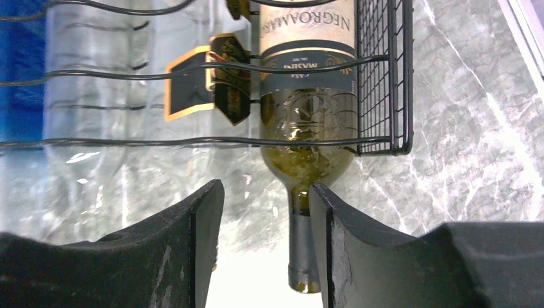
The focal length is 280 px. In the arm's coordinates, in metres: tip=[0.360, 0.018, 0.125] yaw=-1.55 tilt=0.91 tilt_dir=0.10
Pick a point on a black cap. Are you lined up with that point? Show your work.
Black cap: at (303, 262)
Spot straight below the gripper: (278, 180)
Gap right in the image ≈ 0.018 m
Gap up in the image ≈ -0.060 m
Image right, in the arm's axes = (cos(yaw), sin(yaw)) = (cos(-1.55), sin(-1.55)) = (0.021, -1.000)
Image up, in the arm's axes = (-sin(yaw), cos(yaw)) = (1.000, 0.021)
Move = gap right * image right + gap up * image up = 0.018 * (0.021, -1.000) + (-0.060) * (1.000, 0.021) = (-0.060, -0.019) m
Target = tip + move = (0.360, 0.018) + (-0.060, -0.019) = (0.300, -0.001) m
Length of the move = sqrt((-0.060)^2 + (-0.019)^2) = 0.063 m
Lined up (within 0.02 m)? 0.063 >= 0.02, so no
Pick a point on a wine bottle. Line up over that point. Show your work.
Wine bottle: at (308, 101)
Spot straight below the gripper: (278, 180)
Gap right in the image ≈ 0.023 m
Gap up in the image ≈ 0.055 m
Image right, in the arm's axes = (cos(yaw), sin(yaw)) = (cos(-1.55), sin(-1.55)) = (0.021, -1.000)
Image up, in the arm's axes = (-sin(yaw), cos(yaw)) = (1.000, 0.021)
Move = gap right * image right + gap up * image up = 0.023 * (0.021, -1.000) + 0.055 * (1.000, 0.021) = (0.055, -0.022) m
Target = tip + move = (0.360, 0.018) + (0.055, -0.022) = (0.415, -0.004) m
Length of the move = sqrt(0.055^2 + (-0.022)^2) = 0.059 m
Lined up already (within 0.02 m)? 0.059 >= 0.02, so no
